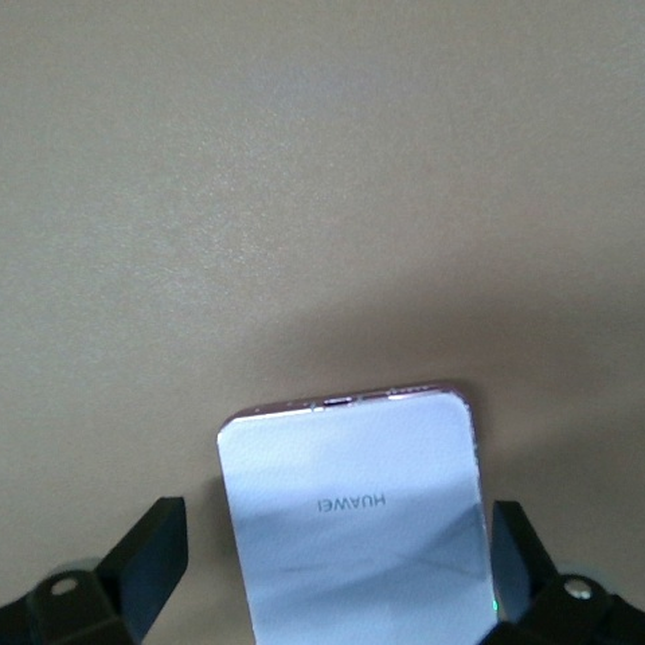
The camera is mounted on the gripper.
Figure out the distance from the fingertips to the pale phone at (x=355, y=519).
Roughly 0.6 in.
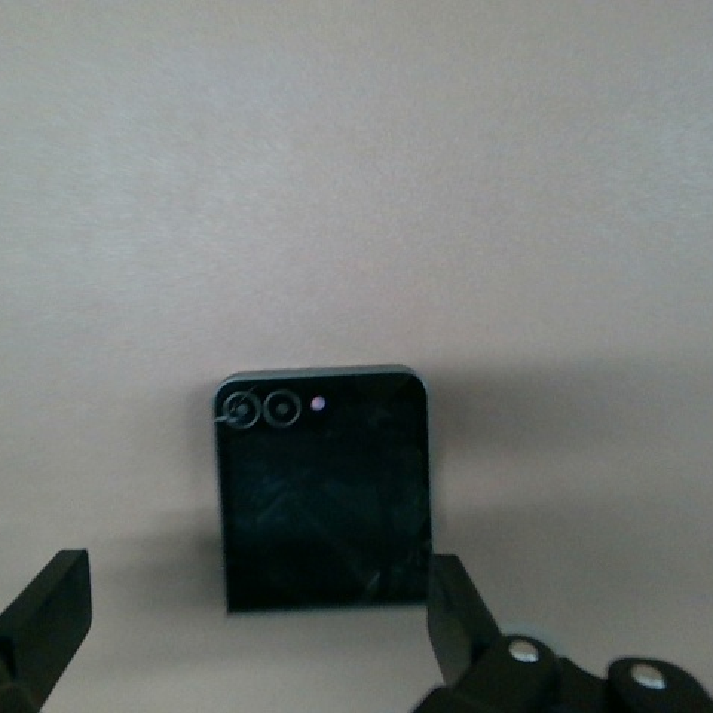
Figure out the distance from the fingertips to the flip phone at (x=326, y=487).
Roughly 1.6 in.
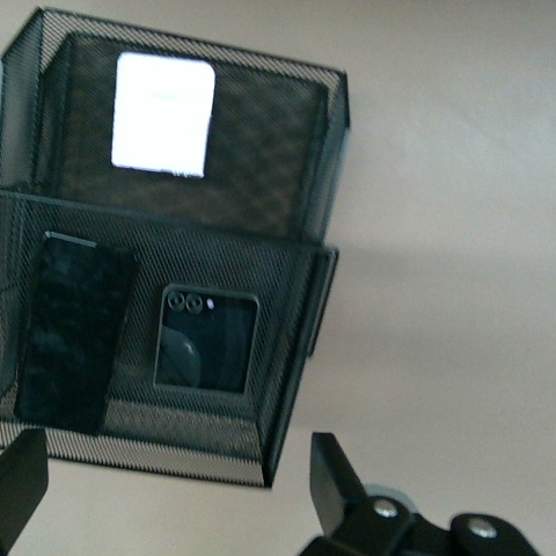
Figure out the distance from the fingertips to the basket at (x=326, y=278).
Roughly 7.9 in.
